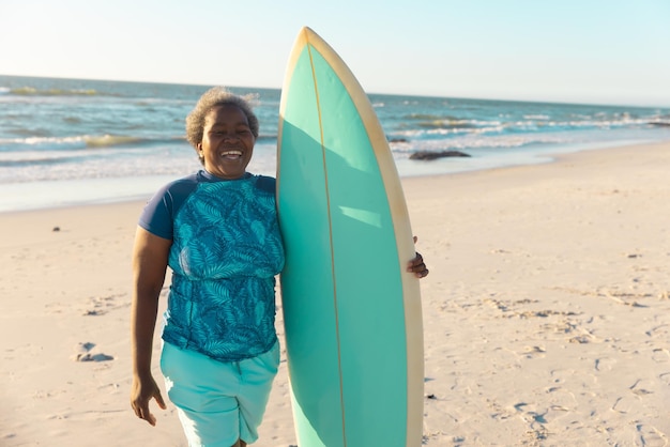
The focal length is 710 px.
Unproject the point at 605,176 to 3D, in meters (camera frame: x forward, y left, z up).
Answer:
(12.12, -4.62, 0.80)

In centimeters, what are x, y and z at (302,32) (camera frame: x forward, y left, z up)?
(246, 11, 66)

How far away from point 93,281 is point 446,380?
10.0 feet

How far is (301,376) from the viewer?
246cm

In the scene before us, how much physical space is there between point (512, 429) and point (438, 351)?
0.91 m

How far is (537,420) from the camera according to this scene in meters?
3.13

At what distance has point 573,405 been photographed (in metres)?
3.25

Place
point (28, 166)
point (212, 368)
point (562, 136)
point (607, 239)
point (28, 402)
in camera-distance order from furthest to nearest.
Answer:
point (562, 136) > point (28, 166) > point (607, 239) > point (28, 402) > point (212, 368)

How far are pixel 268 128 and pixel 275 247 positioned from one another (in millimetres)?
21303

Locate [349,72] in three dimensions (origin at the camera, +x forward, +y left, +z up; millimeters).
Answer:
(2369, -48, 506)

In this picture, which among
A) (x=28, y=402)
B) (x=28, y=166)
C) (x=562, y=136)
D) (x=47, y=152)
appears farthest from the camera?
(x=562, y=136)

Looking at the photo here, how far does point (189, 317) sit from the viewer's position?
1.96 metres

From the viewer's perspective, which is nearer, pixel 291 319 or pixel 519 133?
pixel 291 319

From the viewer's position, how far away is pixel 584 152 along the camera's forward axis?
18516mm

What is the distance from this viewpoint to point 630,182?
11.1 m

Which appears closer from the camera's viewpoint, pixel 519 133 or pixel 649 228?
pixel 649 228

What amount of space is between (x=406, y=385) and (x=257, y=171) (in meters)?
10.2

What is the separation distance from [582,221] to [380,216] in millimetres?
5773

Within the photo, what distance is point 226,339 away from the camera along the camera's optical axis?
1.96 meters

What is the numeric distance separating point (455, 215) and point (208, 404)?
637cm

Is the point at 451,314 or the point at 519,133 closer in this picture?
the point at 451,314

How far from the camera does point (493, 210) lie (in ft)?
27.7

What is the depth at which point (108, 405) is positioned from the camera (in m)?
3.33
